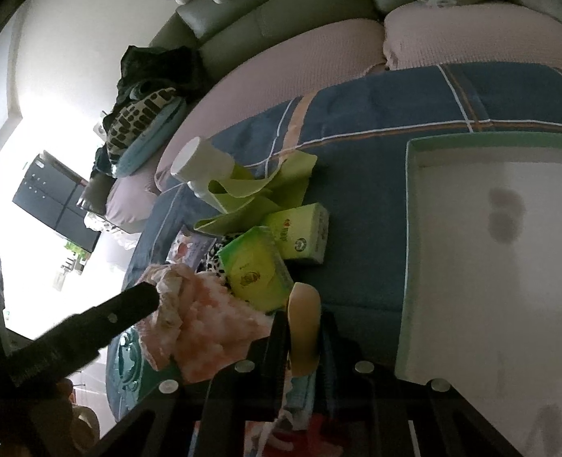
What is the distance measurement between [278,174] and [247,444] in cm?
22.5

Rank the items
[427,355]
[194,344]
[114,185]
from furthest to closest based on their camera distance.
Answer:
[114,185], [194,344], [427,355]

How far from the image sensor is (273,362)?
0.08 metres

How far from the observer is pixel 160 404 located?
53mm

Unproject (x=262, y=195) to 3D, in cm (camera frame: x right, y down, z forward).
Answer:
(-1.7, -3.0, 22.7)

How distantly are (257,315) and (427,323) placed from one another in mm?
112

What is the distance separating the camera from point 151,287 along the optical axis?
12.7cm

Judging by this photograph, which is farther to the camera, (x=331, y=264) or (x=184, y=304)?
(x=331, y=264)

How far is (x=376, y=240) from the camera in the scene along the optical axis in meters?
0.17

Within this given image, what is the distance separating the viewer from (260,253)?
0.18 metres

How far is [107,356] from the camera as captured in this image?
1.118 feet

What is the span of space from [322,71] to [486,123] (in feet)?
1.11

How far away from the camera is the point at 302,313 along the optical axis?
0.10 meters

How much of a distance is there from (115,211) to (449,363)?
142.6 cm

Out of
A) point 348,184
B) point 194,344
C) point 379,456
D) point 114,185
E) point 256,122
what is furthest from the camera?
point 114,185

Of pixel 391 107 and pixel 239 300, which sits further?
pixel 391 107

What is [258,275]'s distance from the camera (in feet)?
0.59

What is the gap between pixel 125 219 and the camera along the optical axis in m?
1.14

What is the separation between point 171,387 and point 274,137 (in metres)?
0.32

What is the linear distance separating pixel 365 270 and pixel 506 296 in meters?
0.10

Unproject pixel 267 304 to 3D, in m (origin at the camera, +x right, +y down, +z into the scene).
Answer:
(-0.010, 0.055, 0.177)

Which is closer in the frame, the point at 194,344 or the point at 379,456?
the point at 379,456

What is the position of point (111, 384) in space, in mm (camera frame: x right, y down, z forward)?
(-309, 260, 296)
